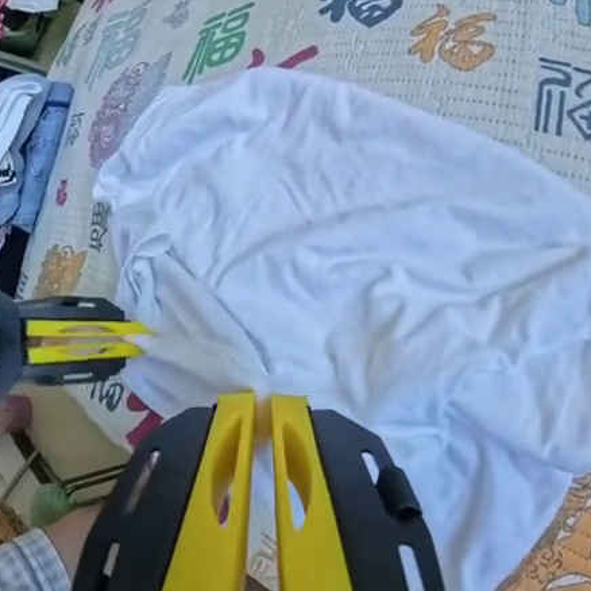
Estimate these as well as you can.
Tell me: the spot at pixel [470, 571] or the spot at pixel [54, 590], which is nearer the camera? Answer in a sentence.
The closer one is the spot at pixel [470, 571].
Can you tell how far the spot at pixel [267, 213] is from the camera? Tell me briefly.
Somewhere near 27.5 cm.
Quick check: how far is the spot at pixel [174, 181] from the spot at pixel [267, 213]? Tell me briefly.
approx 10.9 cm
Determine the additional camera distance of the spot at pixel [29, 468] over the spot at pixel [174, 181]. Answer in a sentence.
It's 93.8 cm deeper.
